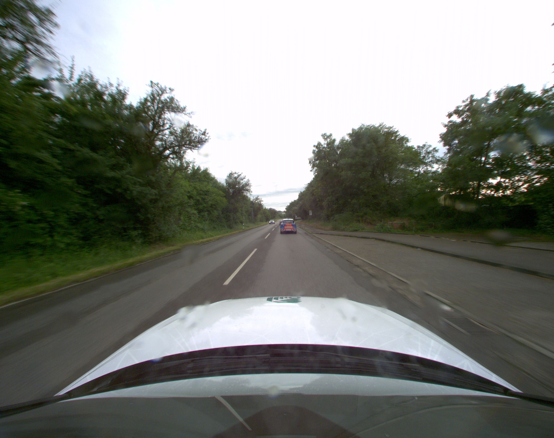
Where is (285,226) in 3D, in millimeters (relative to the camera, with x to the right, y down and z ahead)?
(415, 848, 20647)

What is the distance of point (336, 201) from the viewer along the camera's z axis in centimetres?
2520

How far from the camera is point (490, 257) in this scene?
20.7 ft

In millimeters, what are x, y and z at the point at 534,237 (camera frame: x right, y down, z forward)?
(15352, 1203, 12561)

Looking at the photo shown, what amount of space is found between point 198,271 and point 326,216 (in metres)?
26.0

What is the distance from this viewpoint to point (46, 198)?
889cm

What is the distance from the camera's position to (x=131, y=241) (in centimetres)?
1258

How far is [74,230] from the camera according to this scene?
32.6ft

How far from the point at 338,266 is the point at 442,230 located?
16.6 meters

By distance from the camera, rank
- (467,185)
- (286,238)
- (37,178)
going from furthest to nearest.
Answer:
(467,185) → (286,238) → (37,178)

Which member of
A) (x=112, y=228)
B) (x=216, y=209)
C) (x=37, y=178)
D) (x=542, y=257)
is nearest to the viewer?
(x=542, y=257)

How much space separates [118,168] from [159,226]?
431 cm

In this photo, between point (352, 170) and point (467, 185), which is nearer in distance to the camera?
point (467, 185)

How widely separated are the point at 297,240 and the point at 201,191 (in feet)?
55.7

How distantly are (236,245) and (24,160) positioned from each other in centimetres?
979

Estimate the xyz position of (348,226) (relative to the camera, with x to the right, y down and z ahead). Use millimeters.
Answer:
(6573, 835, 20031)

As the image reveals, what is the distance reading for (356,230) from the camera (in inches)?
735

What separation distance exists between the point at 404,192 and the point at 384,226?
17.6 ft

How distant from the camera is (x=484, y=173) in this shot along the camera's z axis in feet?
53.1

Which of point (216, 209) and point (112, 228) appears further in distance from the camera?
point (216, 209)

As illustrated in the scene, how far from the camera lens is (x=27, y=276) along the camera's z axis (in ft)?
20.4

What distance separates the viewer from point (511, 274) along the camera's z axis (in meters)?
5.06

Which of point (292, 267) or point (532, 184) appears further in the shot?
point (532, 184)
